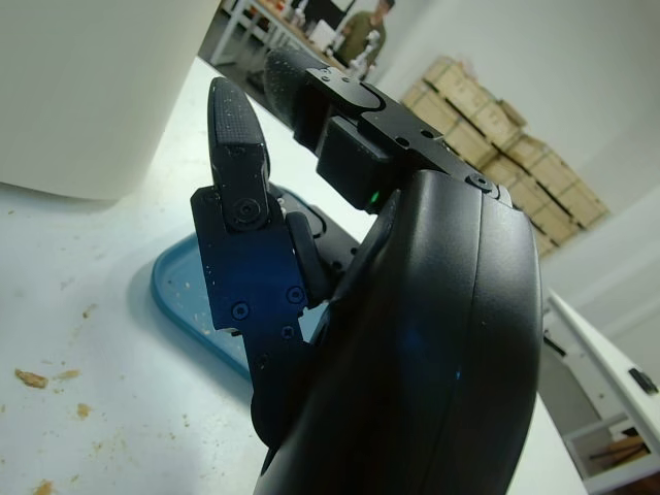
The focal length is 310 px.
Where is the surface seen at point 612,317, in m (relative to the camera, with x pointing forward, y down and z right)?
(2.507, 0.603, 2.391)

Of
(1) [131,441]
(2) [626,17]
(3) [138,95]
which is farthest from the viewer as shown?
(2) [626,17]

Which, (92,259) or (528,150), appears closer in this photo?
(92,259)

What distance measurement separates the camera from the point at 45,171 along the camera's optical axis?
0.168 metres

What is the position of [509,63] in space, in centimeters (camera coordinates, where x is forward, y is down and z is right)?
(244.9, -143.4, 150.2)

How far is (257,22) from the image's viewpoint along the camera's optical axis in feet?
8.510

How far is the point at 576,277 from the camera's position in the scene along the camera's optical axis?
2.702m

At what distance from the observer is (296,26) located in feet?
7.647

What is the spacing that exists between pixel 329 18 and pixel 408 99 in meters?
0.857

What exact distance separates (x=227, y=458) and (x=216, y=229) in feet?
0.442

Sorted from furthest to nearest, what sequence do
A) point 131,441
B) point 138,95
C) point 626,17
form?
point 626,17 > point 138,95 > point 131,441

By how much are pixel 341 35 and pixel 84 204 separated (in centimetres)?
270.2

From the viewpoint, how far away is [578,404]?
2.410 meters

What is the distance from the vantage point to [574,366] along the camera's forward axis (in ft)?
9.059

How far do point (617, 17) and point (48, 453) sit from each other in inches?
144.87

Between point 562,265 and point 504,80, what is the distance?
1.686 m

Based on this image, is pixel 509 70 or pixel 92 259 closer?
pixel 92 259

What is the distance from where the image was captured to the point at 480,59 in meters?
2.455

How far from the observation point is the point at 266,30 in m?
2.639

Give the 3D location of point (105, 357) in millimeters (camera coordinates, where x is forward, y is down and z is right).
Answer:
(150, 55, -104)

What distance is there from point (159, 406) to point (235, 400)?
4.0 centimetres

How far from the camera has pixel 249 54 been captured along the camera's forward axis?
2731 millimetres
